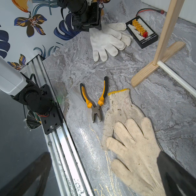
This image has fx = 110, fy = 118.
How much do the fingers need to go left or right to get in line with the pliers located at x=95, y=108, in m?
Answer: 0.033m to the left, approximately.
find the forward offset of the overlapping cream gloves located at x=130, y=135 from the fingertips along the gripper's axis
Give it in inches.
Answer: Something like 6.9in.
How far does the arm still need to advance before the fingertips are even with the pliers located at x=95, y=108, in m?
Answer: Roughly 0.252m.
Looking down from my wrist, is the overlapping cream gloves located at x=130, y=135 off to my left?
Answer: no
